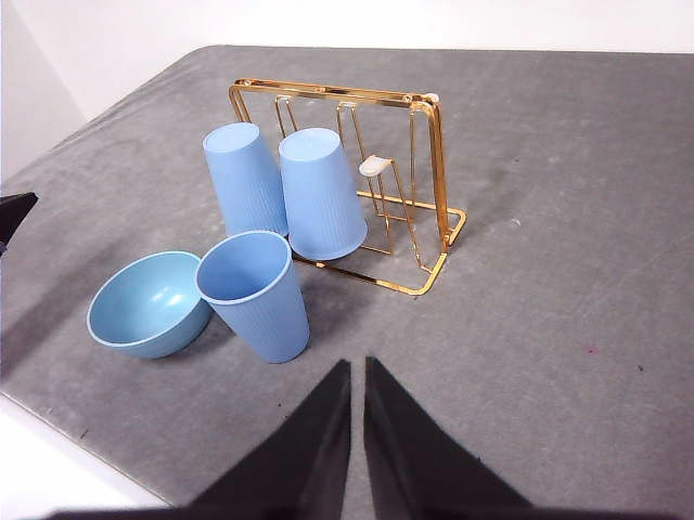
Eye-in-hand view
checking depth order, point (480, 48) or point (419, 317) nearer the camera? point (419, 317)
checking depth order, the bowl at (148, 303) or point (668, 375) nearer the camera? point (668, 375)
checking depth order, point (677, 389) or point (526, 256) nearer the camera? point (677, 389)
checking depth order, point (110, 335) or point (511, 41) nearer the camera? point (110, 335)
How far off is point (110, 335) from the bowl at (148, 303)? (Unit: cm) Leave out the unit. 5.6
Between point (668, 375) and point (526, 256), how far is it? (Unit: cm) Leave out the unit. 16.0
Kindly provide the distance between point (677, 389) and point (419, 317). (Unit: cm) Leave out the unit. 20.8
